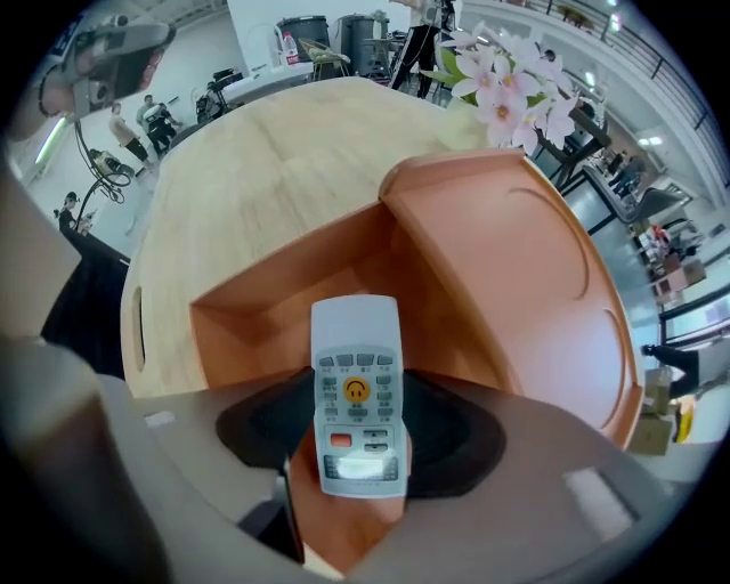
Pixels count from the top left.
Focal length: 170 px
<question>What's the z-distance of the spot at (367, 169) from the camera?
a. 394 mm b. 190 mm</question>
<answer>b.</answer>
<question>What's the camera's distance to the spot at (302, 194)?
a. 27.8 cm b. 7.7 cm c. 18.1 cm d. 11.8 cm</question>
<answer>c.</answer>
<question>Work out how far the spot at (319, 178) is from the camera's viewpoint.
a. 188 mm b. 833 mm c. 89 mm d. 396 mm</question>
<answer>a.</answer>
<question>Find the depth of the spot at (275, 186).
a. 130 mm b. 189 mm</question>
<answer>b.</answer>
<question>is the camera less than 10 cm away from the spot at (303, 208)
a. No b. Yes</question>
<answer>a.</answer>
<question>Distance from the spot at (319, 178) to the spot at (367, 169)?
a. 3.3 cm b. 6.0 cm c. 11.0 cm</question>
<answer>b.</answer>
